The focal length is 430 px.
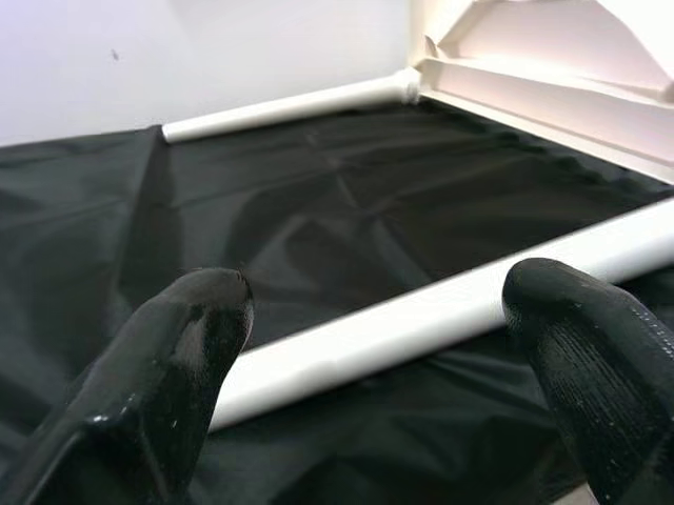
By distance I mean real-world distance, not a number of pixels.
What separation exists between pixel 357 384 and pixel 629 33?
359mm

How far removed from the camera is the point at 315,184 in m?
0.406

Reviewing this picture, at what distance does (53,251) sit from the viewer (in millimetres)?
317

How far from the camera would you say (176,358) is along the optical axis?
0.211ft

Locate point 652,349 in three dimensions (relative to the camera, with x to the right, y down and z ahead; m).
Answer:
(0.045, 0.014, 0.061)

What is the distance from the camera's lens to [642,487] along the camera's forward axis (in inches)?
2.36

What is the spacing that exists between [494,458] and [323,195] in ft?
0.843

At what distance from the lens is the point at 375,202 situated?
361 mm

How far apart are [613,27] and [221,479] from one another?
432 mm

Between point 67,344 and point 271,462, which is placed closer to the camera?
point 271,462

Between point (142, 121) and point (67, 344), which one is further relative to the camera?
point (142, 121)

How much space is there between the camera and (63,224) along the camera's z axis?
0.356 meters

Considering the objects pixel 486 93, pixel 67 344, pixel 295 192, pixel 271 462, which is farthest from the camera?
pixel 486 93

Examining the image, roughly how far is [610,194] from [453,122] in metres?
0.248

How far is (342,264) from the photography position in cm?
28.0

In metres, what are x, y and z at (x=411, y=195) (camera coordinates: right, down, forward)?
(0.061, -0.049, 0.369)

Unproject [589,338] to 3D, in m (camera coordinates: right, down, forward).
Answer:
(0.041, 0.014, 0.070)

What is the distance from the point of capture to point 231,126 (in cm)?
59.7

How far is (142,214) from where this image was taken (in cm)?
36.6

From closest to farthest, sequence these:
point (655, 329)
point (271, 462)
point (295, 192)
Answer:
point (655, 329)
point (271, 462)
point (295, 192)

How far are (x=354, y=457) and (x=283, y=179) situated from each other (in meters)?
0.301

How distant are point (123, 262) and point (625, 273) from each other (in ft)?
1.011
